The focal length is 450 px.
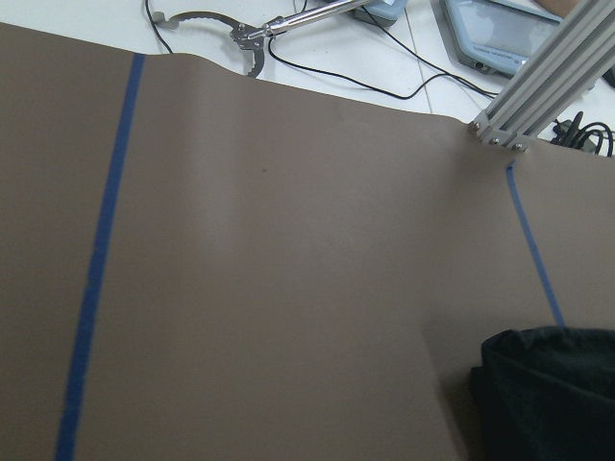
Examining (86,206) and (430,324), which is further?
(430,324)

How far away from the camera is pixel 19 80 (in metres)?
0.368

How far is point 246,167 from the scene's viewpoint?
0.394 meters

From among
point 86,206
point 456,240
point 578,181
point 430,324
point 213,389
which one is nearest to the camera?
point 213,389

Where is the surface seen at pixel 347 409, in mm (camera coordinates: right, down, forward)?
(28, 125, 315)

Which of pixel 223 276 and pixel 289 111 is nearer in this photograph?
pixel 223 276

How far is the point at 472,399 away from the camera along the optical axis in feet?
1.147

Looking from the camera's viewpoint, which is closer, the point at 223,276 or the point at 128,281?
the point at 128,281

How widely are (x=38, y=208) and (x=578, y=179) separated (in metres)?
0.563

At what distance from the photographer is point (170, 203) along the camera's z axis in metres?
0.354

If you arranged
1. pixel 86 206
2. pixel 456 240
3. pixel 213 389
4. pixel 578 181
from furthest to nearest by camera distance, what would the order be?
pixel 578 181 > pixel 456 240 > pixel 86 206 > pixel 213 389

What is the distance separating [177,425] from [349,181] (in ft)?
0.829

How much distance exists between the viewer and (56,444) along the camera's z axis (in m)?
0.255

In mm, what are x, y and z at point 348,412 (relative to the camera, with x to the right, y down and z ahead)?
(28, 126, 315)

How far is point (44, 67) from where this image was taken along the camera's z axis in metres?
0.381

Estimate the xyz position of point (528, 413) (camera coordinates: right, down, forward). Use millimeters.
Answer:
(171, 139, 344)

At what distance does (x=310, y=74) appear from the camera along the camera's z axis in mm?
648

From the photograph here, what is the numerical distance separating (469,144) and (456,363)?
0.258 m

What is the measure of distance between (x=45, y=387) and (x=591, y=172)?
607mm

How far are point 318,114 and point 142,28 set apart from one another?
0.998 feet

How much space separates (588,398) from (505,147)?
28.2 centimetres

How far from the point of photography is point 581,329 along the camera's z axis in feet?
1.344

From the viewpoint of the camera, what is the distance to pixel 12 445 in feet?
0.815
